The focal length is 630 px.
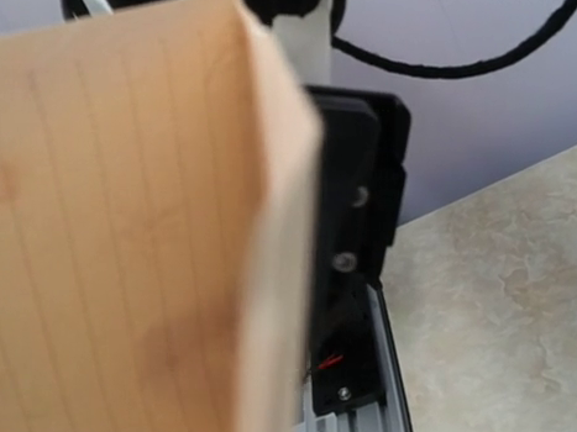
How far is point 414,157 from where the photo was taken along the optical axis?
790mm

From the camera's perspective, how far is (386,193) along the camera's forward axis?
0.205m

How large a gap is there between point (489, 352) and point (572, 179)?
0.254 meters

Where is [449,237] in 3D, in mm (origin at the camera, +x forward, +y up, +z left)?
(707, -24, -182)

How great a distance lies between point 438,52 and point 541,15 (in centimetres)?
13.2

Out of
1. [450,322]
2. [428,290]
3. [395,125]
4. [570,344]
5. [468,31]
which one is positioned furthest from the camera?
[468,31]

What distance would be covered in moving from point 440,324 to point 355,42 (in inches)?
13.27

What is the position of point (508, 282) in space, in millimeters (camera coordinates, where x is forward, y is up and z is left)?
(599, -64, -215)

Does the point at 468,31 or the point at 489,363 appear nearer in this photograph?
the point at 489,363

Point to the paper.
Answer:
(36, 305)

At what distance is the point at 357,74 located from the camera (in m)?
0.737

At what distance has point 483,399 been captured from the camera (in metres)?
0.497

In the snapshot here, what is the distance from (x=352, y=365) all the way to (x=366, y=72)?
1.133 ft

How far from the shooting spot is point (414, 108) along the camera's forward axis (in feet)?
2.491

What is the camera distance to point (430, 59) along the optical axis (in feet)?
2.401

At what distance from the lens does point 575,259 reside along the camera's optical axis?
1.885 feet

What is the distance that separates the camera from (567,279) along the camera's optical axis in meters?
0.559
